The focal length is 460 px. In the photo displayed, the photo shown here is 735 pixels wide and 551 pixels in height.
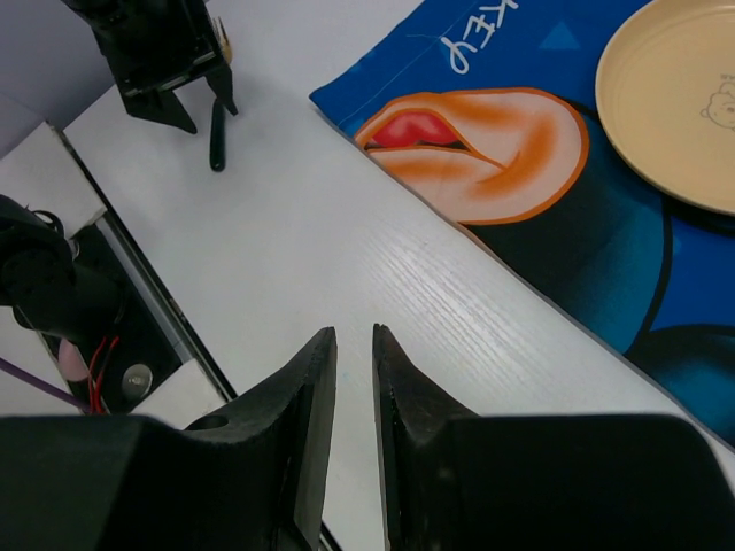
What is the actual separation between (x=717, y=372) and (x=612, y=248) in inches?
3.84

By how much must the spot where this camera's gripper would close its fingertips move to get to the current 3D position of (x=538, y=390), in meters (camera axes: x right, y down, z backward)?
(0.116, 0.054, -0.148)

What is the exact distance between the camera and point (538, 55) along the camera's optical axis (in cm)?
38.2

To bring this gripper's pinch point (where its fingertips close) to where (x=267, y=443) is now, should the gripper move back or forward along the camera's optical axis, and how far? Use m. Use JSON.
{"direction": "back", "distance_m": 0.093}

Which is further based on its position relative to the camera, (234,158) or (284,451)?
(234,158)

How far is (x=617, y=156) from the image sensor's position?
13.18 inches

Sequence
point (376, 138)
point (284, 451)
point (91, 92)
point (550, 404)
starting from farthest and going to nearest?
point (91, 92)
point (376, 138)
point (550, 404)
point (284, 451)

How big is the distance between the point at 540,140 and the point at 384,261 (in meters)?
0.155

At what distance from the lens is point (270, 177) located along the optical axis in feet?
1.378

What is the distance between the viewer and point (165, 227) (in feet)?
1.427

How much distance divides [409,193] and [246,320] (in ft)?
0.561

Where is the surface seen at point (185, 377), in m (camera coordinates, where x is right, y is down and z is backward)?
(-0.151, 0.081, -0.371)

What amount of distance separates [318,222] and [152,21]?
0.193m

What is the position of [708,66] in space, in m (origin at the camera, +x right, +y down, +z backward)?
(0.251, -0.158, -0.333)

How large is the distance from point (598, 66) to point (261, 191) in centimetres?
29.2

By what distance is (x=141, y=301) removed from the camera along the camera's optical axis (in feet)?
1.345

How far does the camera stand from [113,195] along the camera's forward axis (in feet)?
1.540

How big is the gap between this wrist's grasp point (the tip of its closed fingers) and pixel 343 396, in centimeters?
19.5

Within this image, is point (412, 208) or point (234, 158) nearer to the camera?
point (412, 208)

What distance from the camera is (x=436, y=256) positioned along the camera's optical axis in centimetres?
34.9

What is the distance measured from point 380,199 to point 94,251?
29.1 cm

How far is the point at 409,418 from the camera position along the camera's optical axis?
75 mm

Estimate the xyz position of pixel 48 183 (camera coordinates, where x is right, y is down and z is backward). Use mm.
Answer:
(-358, -107, -501)

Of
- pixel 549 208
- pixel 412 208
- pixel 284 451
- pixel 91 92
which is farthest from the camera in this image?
pixel 91 92

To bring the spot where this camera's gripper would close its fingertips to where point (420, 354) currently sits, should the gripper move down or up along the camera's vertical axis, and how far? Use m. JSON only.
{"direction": "down", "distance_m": 0.035}

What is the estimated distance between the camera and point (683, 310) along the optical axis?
288 mm

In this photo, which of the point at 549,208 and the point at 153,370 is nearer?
the point at 549,208
